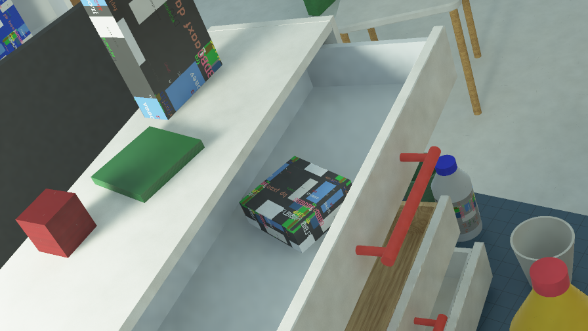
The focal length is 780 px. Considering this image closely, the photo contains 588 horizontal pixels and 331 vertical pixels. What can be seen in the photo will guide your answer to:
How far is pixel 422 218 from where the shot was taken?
100.6 cm

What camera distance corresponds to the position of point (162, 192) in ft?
2.349

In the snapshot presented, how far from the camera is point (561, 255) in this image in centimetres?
95.0

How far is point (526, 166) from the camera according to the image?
2.487m

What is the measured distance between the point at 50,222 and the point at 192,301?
0.145 metres

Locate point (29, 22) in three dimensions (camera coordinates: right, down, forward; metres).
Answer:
(-0.731, -0.395, 2.145)

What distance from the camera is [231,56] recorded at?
0.886 meters

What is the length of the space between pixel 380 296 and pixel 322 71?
0.289m

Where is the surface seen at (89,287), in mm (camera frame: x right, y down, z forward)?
(-170, 101, 643)

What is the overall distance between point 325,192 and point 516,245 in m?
0.395

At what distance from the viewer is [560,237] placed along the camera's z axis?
100.7 cm

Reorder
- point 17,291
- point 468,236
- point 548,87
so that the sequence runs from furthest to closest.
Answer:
point 548,87 > point 468,236 > point 17,291

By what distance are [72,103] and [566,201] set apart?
5.043 feet

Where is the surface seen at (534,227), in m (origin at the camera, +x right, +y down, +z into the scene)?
(0.315, 0.081, 1.016)

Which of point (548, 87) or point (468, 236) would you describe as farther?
point (548, 87)

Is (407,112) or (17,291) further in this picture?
(407,112)

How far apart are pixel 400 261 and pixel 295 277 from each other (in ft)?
1.137

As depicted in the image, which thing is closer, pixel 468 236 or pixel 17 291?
pixel 17 291

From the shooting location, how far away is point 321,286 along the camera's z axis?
1.925 ft

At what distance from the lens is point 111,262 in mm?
659

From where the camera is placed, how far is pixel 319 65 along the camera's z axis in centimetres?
90.1

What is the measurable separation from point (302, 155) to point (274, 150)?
4.0 centimetres

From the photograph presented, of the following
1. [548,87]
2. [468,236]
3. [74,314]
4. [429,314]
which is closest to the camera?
[74,314]
